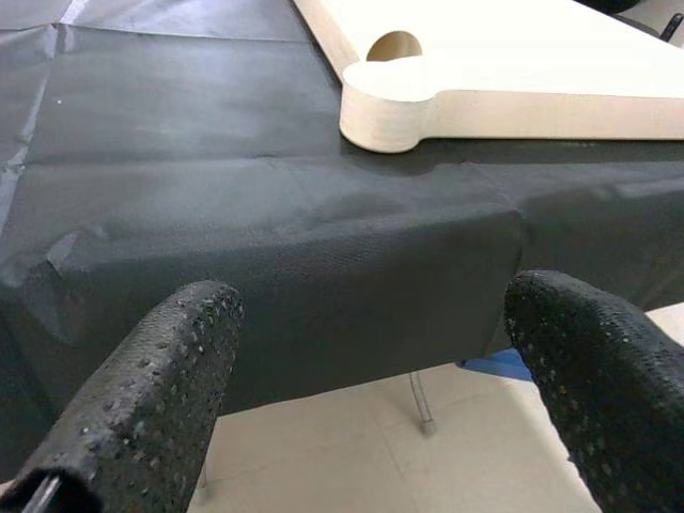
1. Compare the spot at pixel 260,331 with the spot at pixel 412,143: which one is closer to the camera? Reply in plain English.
The spot at pixel 260,331 sits closer.
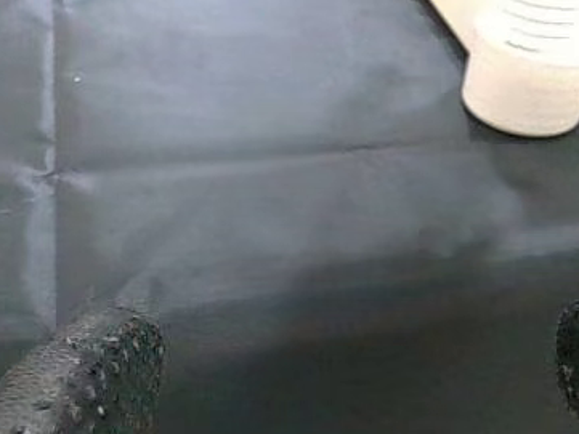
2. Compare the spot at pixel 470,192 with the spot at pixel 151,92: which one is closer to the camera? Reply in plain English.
The spot at pixel 470,192 sits closer.
